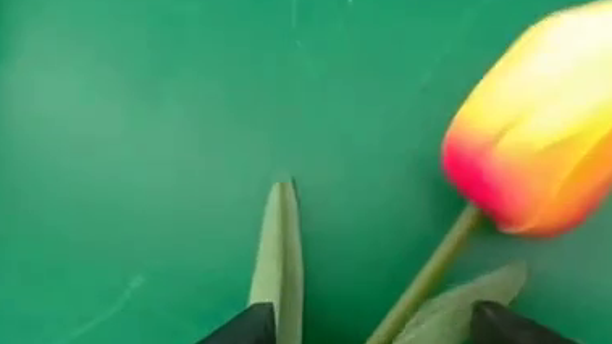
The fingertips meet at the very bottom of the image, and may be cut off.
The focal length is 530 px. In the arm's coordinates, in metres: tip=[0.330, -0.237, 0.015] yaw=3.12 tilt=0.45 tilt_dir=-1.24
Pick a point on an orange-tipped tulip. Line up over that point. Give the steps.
Orange-tipped tulip: at (588, 88)
Going straight down, the gripper lands at: (379, 322)
Offset right in the picture ~ 0.035 m
Offset up in the picture ~ 0.042 m
Picture right, in the arm's axes = (cos(yaw), sin(yaw)) = (cos(3.12), sin(3.12)) = (-1.000, 0.022)
Picture up, in the arm's axes = (-sin(yaw), cos(yaw)) = (-0.022, -1.000)
Move = offset right * picture right + offset up * picture up = 0.035 * (-1.000, 0.022) + 0.042 * (-0.022, -1.000) = (-0.036, -0.041) m
Target = tip + move = (0.330, -0.237) + (-0.036, -0.041) = (0.294, -0.278) m
Distance to move = sqrt((-0.036)**2 + (-0.041)**2) = 0.055 m
Already lined up (within 0.02 m)? 0.055 >= 0.02, so no
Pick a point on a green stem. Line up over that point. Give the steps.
Green stem: at (419, 289)
Going straight down, the gripper lands at: (379, 322)
Offset right in the picture ~ 0.009 m
Offset up in the picture ~ 0.008 m
Picture right, in the arm's axes = (cos(yaw), sin(yaw)) = (cos(3.12), sin(3.12)) = (-1.000, 0.022)
Picture up, in the arm's axes = (-sin(yaw), cos(yaw)) = (-0.022, -1.000)
Move = offset right * picture right + offset up * picture up = 0.009 * (-1.000, 0.022) + 0.008 * (-0.022, -1.000) = (-0.009, -0.008) m
Target = tip + move = (0.330, -0.237) + (-0.009, -0.008) = (0.321, -0.245) m
Distance to move = sqrt((-0.009)**2 + (-0.008)**2) = 0.012 m
Already lined up (within 0.02 m)? 0.012 < 0.02, so yes
